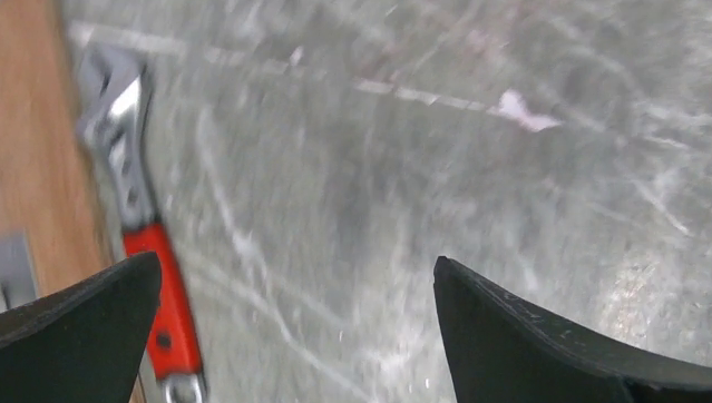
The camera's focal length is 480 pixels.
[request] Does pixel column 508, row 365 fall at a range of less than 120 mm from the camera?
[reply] Yes
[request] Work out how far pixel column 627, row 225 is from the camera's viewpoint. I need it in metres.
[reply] 0.255 m
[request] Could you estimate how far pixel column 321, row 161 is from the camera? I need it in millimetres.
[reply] 289 mm
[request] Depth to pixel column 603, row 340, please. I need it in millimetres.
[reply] 89 mm
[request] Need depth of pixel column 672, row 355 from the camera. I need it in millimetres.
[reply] 253 mm
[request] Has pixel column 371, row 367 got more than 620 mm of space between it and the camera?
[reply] No
